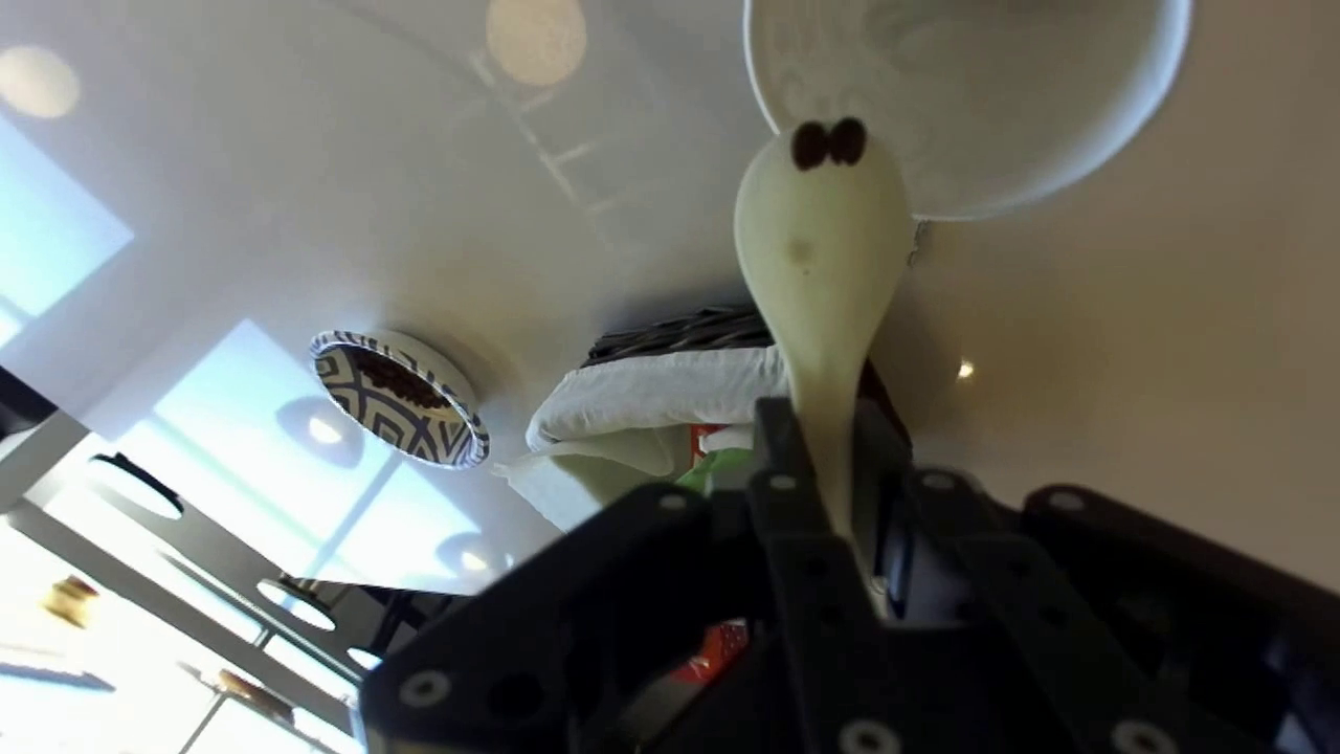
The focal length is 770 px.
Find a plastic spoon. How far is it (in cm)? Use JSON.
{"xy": [822, 224], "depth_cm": 15.7}
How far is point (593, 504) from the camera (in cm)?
42.3
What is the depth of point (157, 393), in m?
0.838
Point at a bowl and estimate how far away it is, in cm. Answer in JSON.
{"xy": [409, 404], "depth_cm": 61.9}
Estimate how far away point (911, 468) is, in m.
0.133
